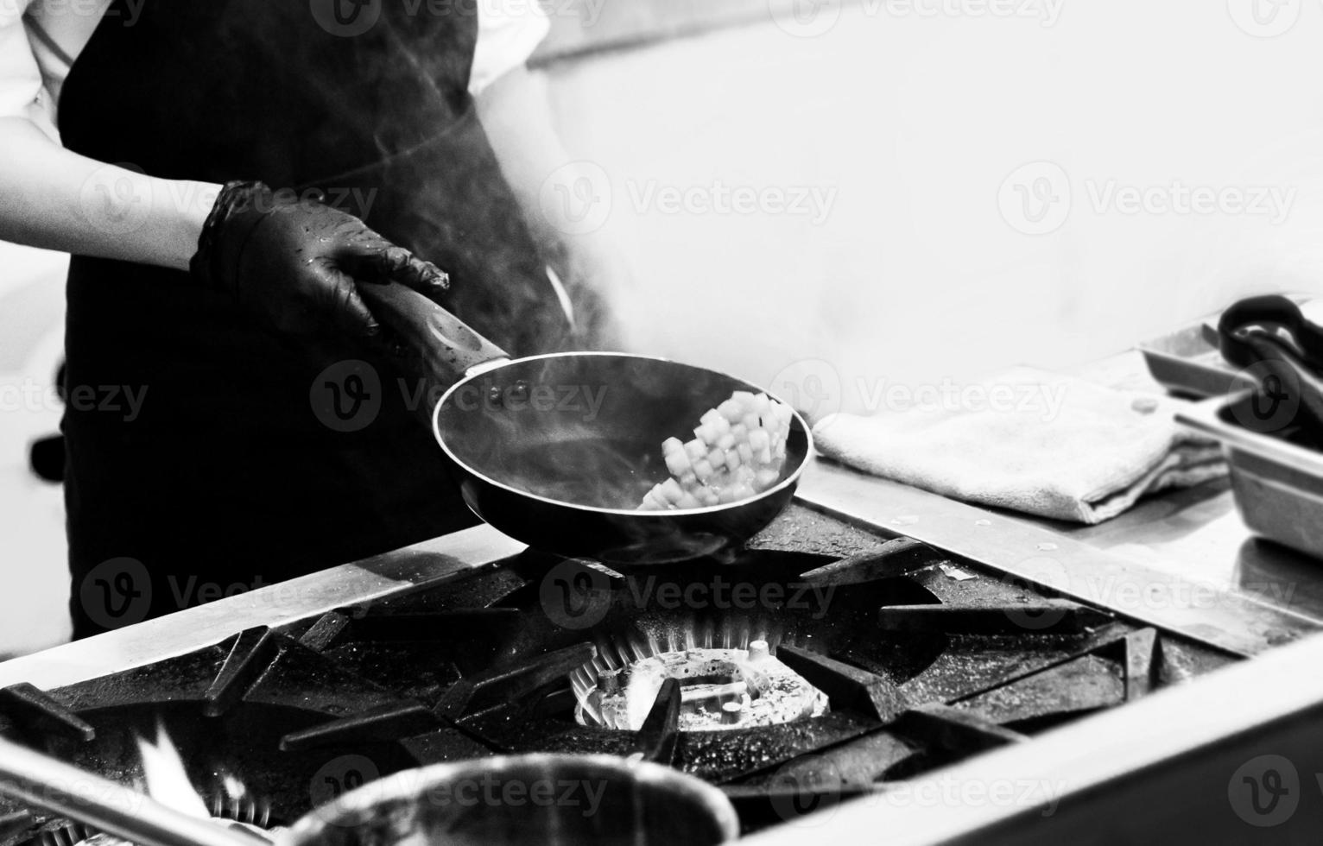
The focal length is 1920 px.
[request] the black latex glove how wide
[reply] 0.09m
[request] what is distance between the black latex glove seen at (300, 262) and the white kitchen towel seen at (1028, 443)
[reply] 0.52m
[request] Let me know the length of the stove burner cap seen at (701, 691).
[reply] 0.14m
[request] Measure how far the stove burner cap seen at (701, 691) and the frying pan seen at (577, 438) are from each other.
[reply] 0.21m
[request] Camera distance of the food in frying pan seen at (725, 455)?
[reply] 1.13m
